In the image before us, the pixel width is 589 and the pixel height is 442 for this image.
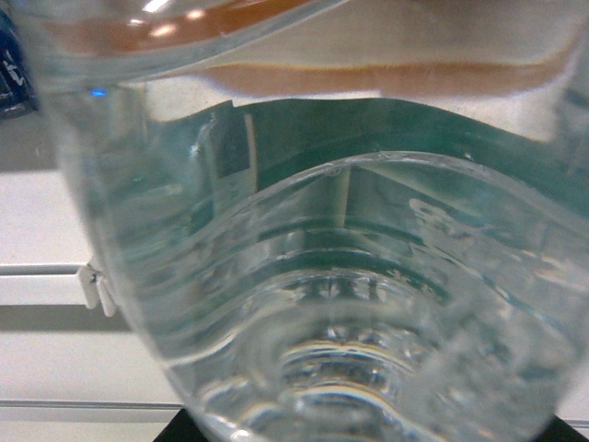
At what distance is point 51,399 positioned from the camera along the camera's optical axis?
51.2 cm

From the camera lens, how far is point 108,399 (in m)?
0.504

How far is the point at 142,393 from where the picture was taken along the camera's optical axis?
0.503 metres

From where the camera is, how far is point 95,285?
0.849 ft

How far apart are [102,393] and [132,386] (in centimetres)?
4.2

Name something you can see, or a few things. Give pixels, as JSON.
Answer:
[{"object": "clear water bottle", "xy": [313, 277]}]

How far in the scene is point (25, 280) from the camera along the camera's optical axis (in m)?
0.290

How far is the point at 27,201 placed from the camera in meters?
0.365

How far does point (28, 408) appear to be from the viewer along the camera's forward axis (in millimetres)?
505

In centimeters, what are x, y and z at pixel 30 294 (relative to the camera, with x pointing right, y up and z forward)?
(-21.8, -5.2, 29.3)

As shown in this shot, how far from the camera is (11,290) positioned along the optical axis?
29.8cm

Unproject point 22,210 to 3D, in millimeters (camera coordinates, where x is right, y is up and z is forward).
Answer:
(-271, 19, 353)
